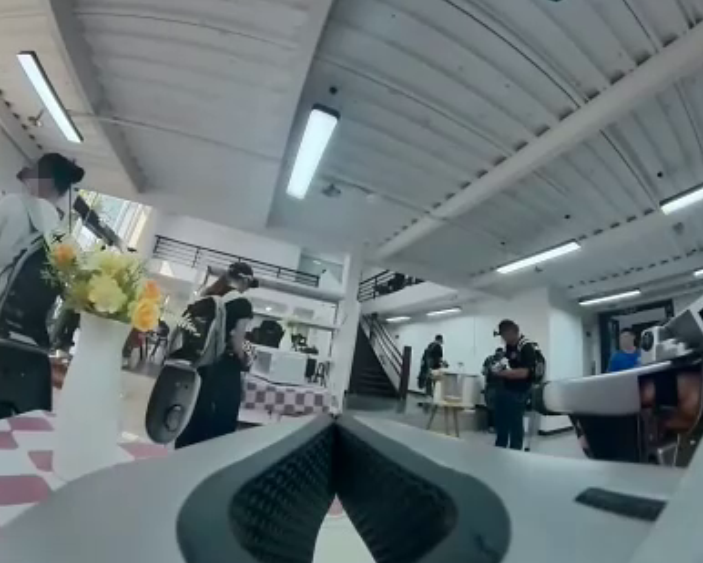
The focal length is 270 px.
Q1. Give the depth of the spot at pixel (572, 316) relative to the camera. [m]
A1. 4.99 m.

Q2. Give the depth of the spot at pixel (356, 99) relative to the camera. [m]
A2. 1.96 m.

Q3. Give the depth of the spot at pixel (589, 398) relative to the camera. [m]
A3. 0.15 m.

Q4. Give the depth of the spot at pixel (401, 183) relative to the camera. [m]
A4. 2.95 m.

